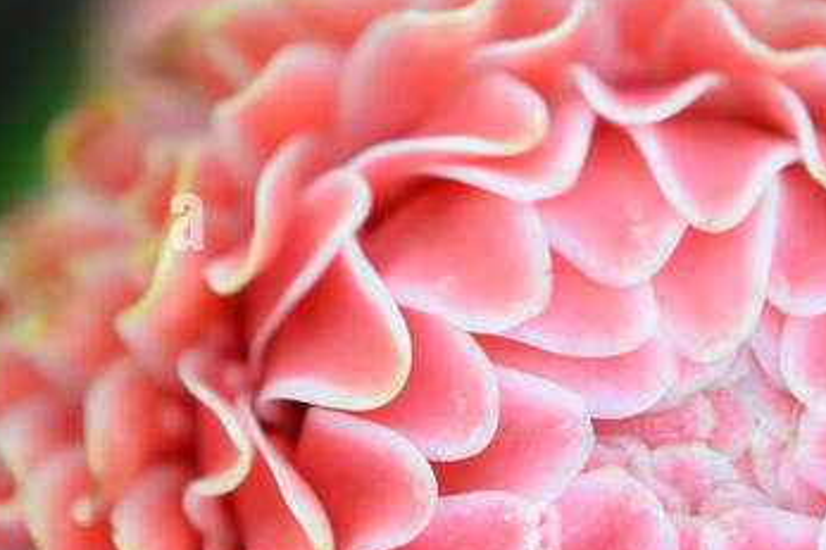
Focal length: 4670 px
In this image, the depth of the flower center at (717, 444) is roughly twenty-seven centimetres.
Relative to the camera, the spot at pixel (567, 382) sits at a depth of twenty-seven centimetres.
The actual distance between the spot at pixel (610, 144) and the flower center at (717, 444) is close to two centimetres.
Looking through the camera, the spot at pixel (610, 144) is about twenty-seven centimetres away.
